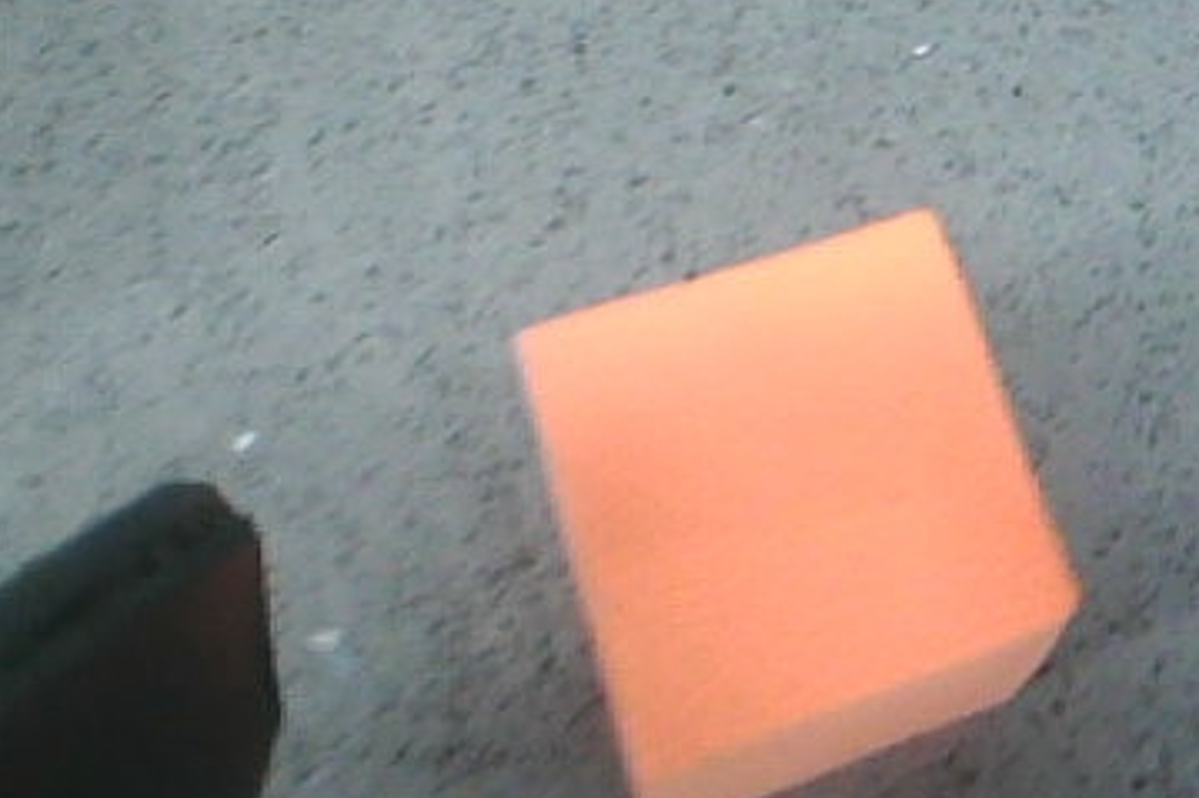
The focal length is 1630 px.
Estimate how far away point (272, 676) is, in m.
0.10
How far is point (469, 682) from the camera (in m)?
0.25
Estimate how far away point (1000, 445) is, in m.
0.21
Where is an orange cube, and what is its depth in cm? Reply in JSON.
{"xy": [816, 549], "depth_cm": 20.4}
